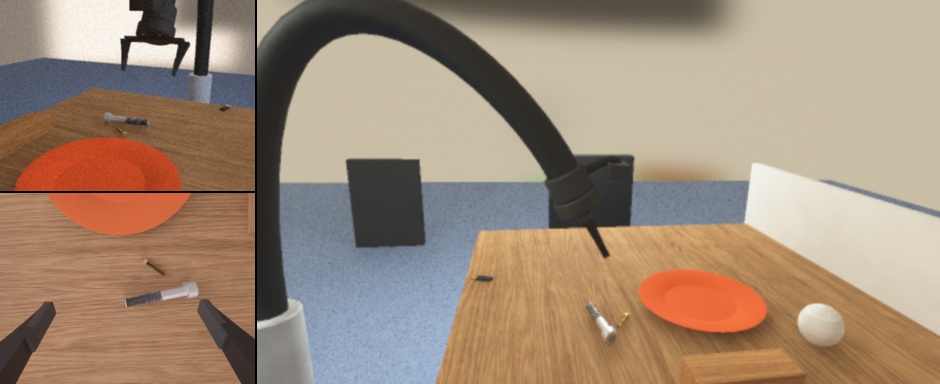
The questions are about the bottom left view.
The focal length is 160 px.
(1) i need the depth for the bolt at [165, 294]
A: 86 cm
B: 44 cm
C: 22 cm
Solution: C: 22 cm
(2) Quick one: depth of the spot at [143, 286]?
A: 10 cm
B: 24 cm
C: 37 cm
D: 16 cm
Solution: B: 24 cm
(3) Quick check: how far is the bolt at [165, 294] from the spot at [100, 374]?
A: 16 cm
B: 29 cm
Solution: A: 16 cm
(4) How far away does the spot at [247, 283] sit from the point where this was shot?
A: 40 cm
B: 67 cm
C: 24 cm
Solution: C: 24 cm
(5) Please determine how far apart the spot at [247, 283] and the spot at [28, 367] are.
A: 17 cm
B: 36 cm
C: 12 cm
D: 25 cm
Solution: B: 36 cm
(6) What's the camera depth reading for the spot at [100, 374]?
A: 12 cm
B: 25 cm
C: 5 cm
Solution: B: 25 cm
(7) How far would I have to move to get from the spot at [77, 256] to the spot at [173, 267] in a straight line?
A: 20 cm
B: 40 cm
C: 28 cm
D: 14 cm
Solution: D: 14 cm
